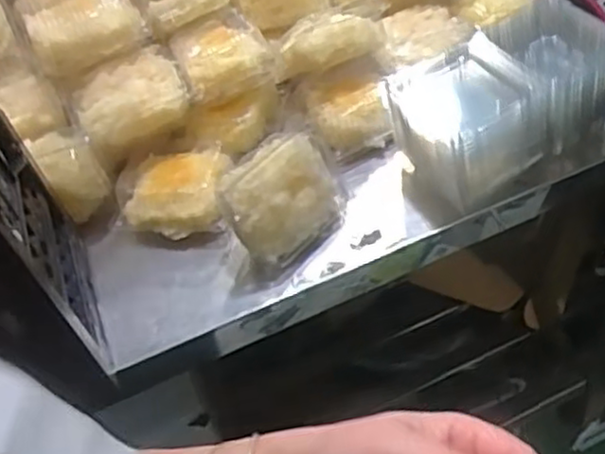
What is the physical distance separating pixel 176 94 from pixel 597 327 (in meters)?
0.872

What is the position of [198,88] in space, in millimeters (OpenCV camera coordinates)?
(-115, -156, 803)

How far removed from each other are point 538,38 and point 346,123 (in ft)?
0.793

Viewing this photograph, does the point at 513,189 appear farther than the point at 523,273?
No

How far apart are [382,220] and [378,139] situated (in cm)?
10.7

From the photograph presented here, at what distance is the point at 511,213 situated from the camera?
0.747 meters

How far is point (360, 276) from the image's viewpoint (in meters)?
0.727

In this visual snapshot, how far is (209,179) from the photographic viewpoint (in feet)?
2.469

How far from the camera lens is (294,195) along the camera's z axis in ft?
2.339

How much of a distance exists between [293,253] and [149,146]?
220 millimetres

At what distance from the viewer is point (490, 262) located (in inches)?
50.41

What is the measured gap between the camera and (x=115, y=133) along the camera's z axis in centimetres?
78.5

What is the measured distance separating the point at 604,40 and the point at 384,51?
0.843ft

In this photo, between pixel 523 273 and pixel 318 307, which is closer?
pixel 318 307

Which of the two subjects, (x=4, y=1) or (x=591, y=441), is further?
(x=591, y=441)

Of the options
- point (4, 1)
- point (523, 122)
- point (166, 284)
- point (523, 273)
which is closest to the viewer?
point (523, 122)

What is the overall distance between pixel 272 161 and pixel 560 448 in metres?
0.964

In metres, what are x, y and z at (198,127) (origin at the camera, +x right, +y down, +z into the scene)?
(-0.115, -0.113, 0.808)

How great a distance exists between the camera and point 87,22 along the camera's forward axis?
774mm

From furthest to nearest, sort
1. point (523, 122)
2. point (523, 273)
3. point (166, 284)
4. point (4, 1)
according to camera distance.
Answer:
point (523, 273) → point (4, 1) → point (166, 284) → point (523, 122)

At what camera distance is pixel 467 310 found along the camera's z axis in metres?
1.336

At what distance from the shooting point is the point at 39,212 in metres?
0.705

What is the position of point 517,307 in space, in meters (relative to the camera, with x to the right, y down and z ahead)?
(0.394, 0.148, 1.284)
